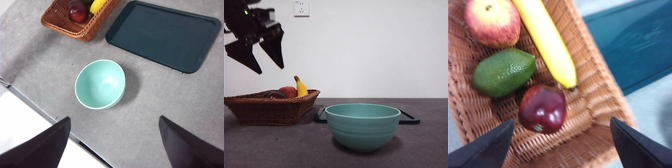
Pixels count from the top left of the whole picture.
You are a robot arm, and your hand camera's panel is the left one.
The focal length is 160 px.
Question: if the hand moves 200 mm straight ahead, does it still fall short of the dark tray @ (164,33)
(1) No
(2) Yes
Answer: 2

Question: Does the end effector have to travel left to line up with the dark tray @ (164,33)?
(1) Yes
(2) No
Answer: 2

